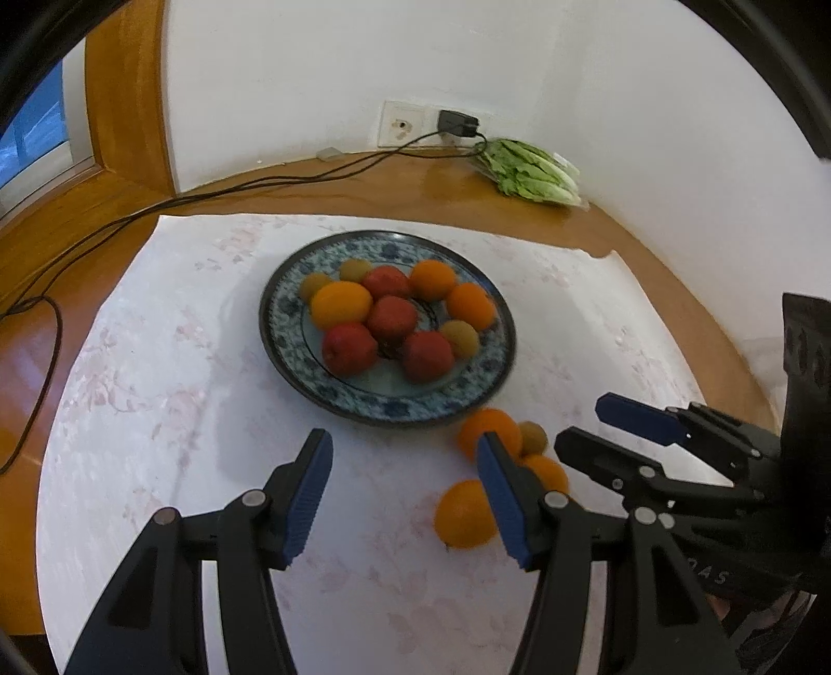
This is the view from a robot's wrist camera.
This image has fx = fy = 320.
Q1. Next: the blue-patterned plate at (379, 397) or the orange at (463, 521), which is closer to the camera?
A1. the orange

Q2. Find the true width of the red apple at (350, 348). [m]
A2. 0.030 meters

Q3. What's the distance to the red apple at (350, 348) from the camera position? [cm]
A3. 17.0 centimeters

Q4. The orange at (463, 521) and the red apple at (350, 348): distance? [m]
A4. 0.105 meters

